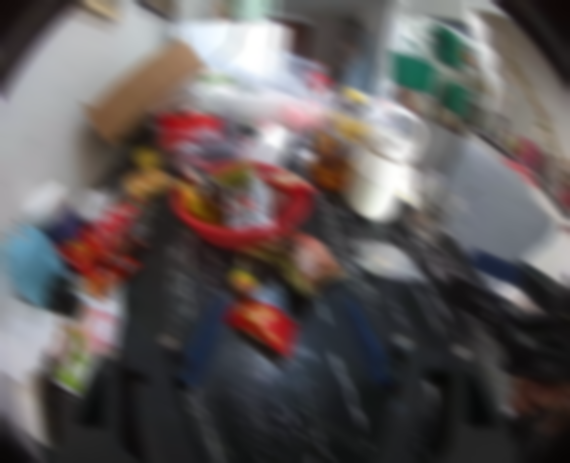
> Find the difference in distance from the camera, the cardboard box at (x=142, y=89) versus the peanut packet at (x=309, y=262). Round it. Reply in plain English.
Compared with the peanut packet at (x=309, y=262), the cardboard box at (x=142, y=89) is farther from the lens by 4 cm.
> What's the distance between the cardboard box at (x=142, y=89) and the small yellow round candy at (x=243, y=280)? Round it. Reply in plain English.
Taking depth into account, the cardboard box at (x=142, y=89) and the small yellow round candy at (x=243, y=280) are 38 cm apart.
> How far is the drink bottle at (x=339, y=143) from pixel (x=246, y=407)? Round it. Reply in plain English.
As the crow flies, the drink bottle at (x=339, y=143) to pixel (x=246, y=407) is 39 cm.
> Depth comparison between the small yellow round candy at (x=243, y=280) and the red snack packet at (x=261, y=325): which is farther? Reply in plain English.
Seen from the camera, of the small yellow round candy at (x=243, y=280) and the red snack packet at (x=261, y=325) the further one is the small yellow round candy.
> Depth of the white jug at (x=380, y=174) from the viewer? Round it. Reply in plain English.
The camera is separated from the white jug at (x=380, y=174) by 30 cm.
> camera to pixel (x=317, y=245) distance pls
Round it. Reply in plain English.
The scene depth at pixel (x=317, y=245) is 24 cm.
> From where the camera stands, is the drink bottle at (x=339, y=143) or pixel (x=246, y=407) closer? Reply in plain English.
Comparing the drink bottle at (x=339, y=143) and pixel (x=246, y=407), the smaller distance from the camera belongs to pixel (x=246, y=407).
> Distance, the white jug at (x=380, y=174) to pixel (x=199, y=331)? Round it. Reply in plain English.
The distance from the white jug at (x=380, y=174) to pixel (x=199, y=331) is 31 cm.
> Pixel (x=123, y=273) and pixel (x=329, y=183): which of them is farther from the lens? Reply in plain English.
Given pixel (x=123, y=273) and pixel (x=329, y=183), the farther one from the lens is pixel (x=329, y=183).
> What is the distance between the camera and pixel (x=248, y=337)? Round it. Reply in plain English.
Seen from the camera, pixel (x=248, y=337) lies at a depth of 20 cm.
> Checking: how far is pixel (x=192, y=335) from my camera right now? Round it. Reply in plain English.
The distance between the lens and pixel (x=192, y=335) is 8 cm.
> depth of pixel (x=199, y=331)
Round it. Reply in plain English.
In camera coordinates, pixel (x=199, y=331) has a depth of 8 cm.
